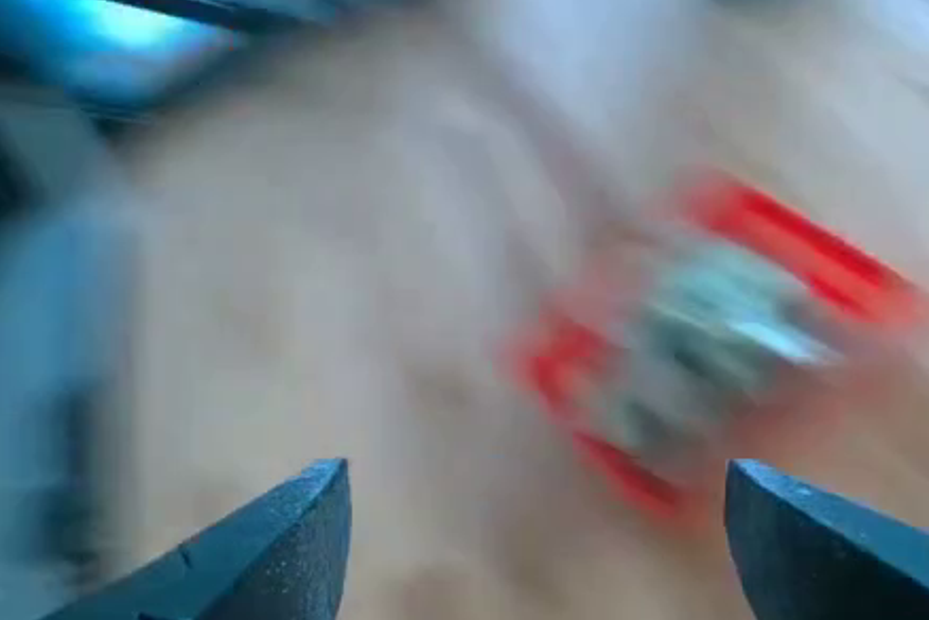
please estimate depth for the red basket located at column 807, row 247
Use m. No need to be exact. about 0.32 m
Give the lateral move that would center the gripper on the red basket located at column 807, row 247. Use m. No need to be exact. right 0.14 m
